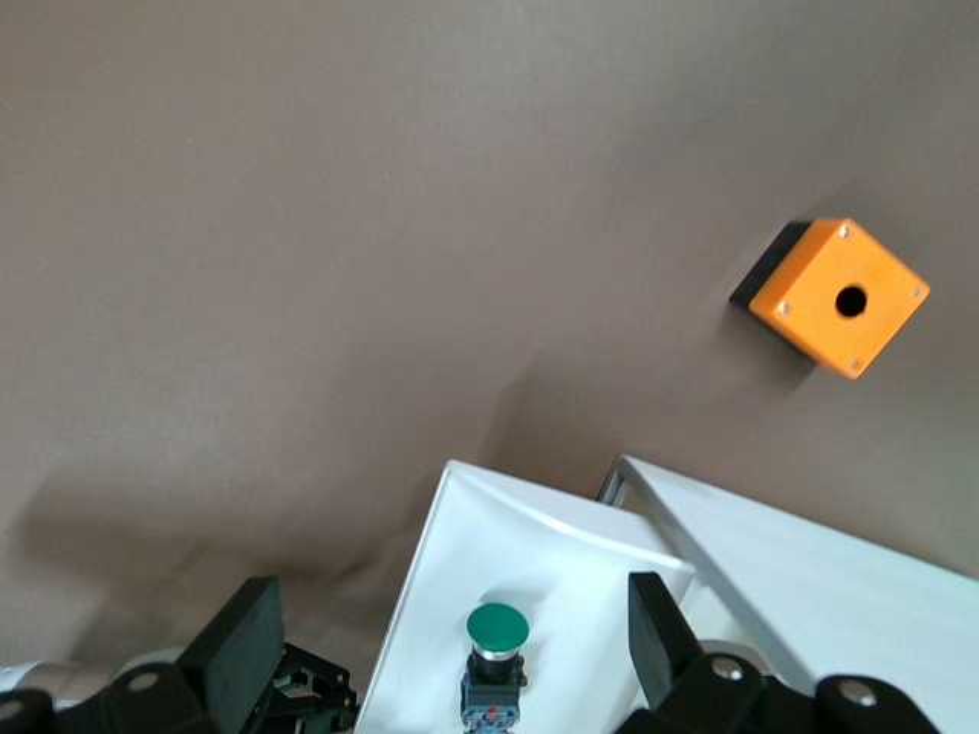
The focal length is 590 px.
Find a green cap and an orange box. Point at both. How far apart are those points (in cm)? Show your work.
Green cap: pixel (497, 627), depth: about 35.7 cm
Orange box: pixel (837, 297), depth: about 37.7 cm
Gap across the image: about 29.8 cm
Depth gap = 37.7 - 35.7 = 2.0 cm
Total distance = sqrt(gap across the image^2 + depth gap^2) = sqrt(29.8^2 + 2.0^2) = 29.9 cm
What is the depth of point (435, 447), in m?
0.442
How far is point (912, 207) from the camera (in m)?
0.421
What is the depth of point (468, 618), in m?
0.363
